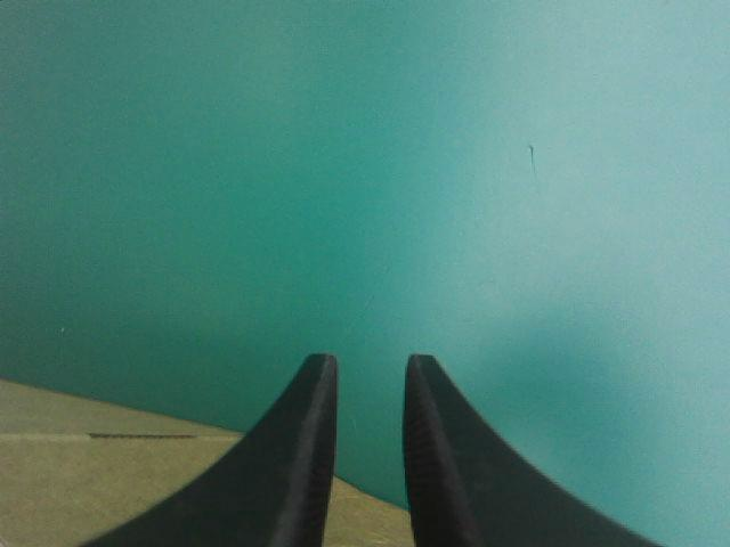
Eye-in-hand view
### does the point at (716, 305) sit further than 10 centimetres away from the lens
yes

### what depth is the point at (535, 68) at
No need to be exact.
27 centimetres.

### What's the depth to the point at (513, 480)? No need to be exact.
Looks like 7 centimetres.

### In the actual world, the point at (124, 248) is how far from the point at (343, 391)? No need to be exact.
approx 16 centimetres

